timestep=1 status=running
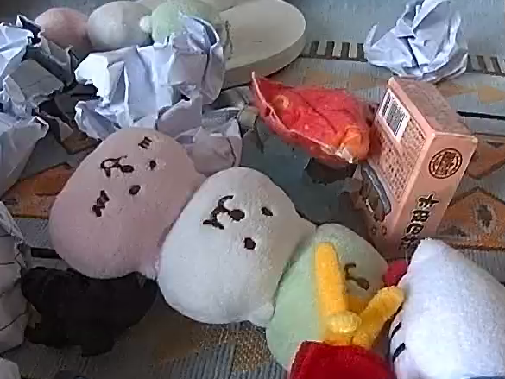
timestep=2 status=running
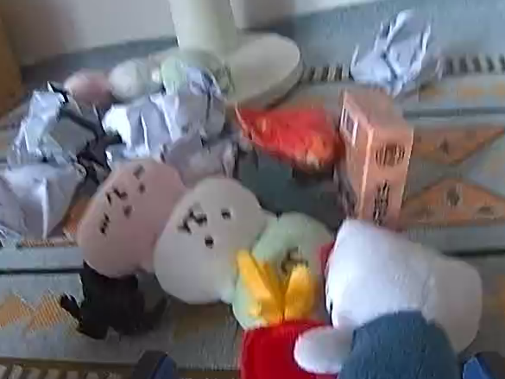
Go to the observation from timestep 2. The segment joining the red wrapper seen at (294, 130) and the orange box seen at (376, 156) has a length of 4.5 centimetres.
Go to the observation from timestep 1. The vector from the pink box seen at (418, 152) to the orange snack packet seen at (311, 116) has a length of 4.5 centimetres.
